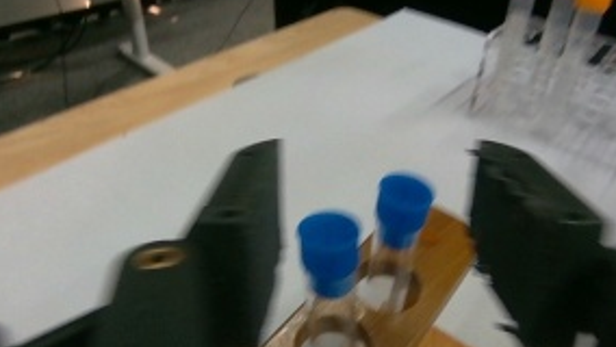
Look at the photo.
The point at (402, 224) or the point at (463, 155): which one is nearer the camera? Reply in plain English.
From the camera's viewpoint, the closer of the point at (402, 224) and the point at (463, 155) is the point at (402, 224).
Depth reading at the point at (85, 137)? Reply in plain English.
Along the camera's viewing axis, the point at (85, 137) is 39.9cm out.
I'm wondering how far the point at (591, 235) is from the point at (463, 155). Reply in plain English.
Measured in 3D, the distance from the point at (463, 155) to the point at (591, 235) is 30.0cm.
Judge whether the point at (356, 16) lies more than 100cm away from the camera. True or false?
False.
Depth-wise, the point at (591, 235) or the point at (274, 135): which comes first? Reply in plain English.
The nearer to the camera, of the point at (591, 235) and the point at (274, 135), is the point at (591, 235).
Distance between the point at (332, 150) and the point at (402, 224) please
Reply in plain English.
The segment joining the point at (332, 150) and the point at (402, 224) has a length of 22.7cm.
